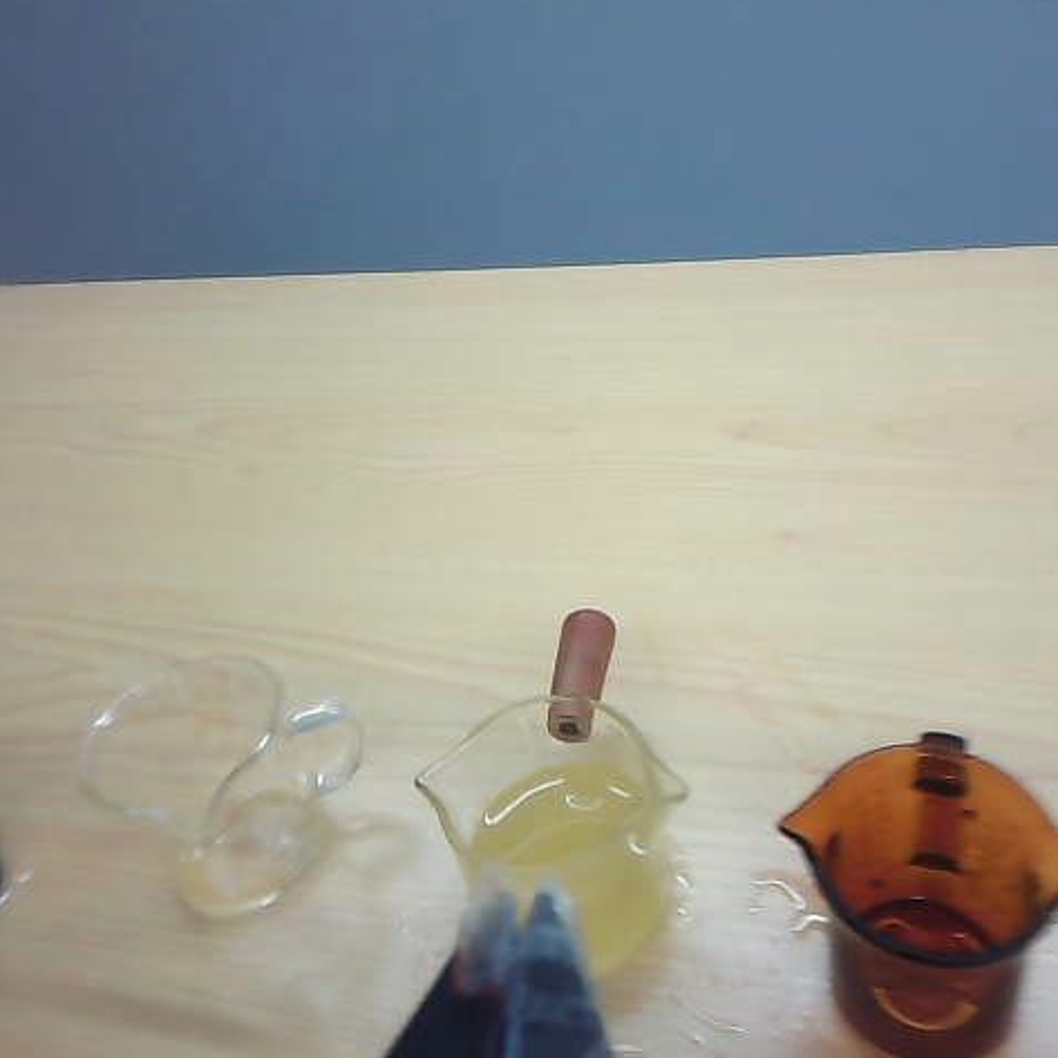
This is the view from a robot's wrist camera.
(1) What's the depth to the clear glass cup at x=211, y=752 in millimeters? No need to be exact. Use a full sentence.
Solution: Along the camera's viewing axis, the clear glass cup at x=211, y=752 is 377 millimetres out.
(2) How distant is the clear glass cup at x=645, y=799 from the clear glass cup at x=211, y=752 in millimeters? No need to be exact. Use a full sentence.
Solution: The clear glass cup at x=211, y=752 and the clear glass cup at x=645, y=799 are 168 millimetres apart.
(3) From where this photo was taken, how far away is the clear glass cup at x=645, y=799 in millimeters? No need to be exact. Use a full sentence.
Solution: The clear glass cup at x=645, y=799 sits 322 millimetres from the camera.
